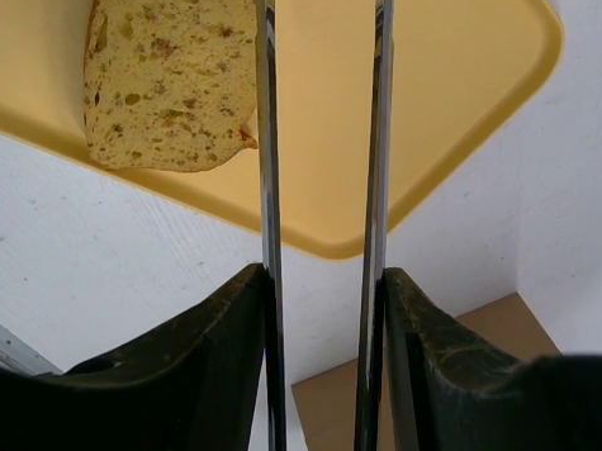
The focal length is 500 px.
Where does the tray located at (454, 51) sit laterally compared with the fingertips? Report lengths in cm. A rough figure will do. Measured left/right from the fingertips, the tray located at (454, 51) sits 7 cm to the right.
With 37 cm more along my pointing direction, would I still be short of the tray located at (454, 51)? No.
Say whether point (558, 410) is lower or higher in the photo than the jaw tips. Point (558, 410) is lower in the photo.
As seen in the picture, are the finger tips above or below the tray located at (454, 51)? The finger tips appear below the tray located at (454, 51) in the picture.
